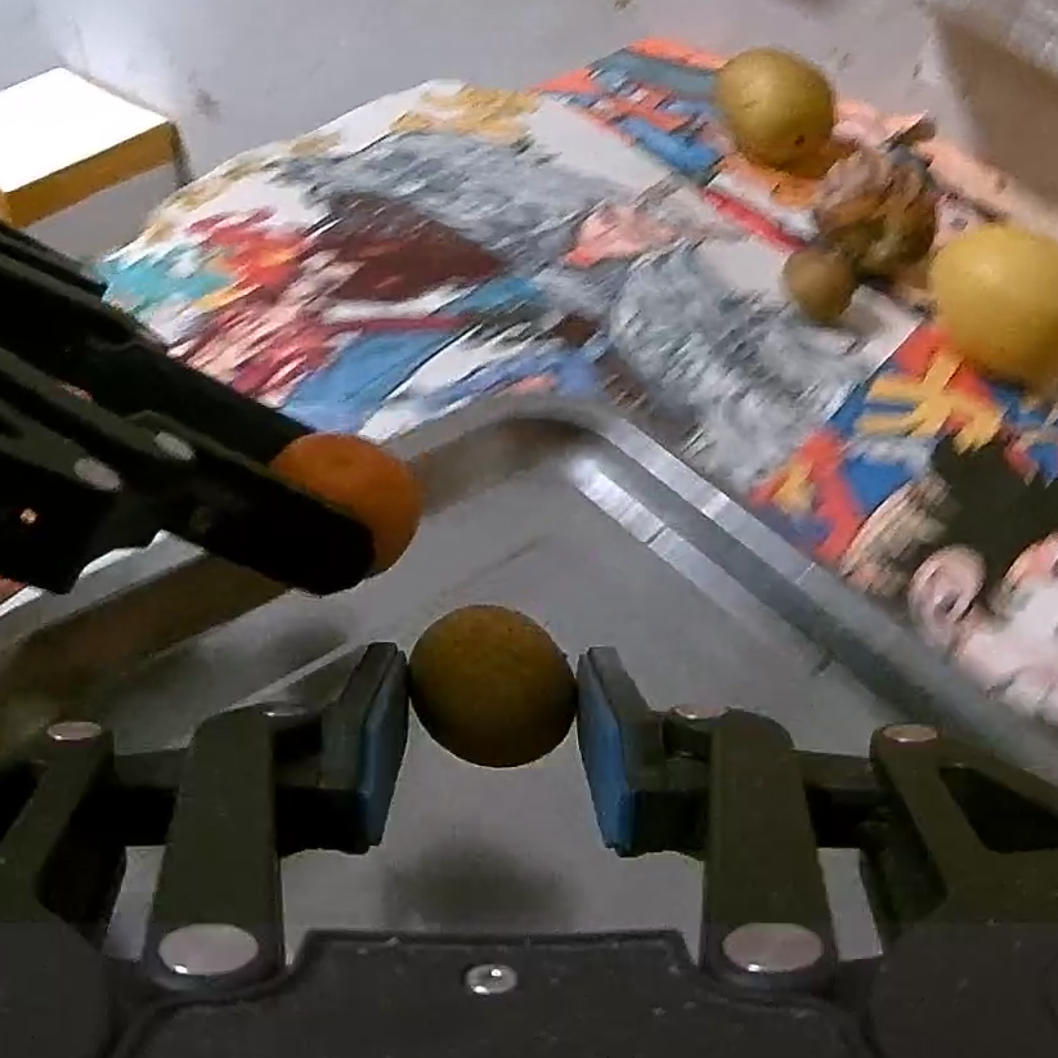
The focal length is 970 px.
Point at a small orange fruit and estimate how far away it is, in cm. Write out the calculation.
Pixel: (354, 484)
Edges: (307, 435), (411, 541)
Size in the image = √((411 − 307)² + (541 − 435)²) = 148 px
Physical size ≈ 3.1 cm
Depth = focal length × physical size / size in the image = 970 × 3.1 / 148 = 20.3 cm
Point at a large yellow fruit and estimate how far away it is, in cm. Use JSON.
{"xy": [1011, 304], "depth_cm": 29.8}
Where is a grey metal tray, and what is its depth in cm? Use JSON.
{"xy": [689, 514], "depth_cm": 25.3}
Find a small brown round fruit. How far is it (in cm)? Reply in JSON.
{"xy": [492, 684], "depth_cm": 14.3}
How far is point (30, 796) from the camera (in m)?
0.080
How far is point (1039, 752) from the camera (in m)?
0.193
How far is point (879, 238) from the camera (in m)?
0.352
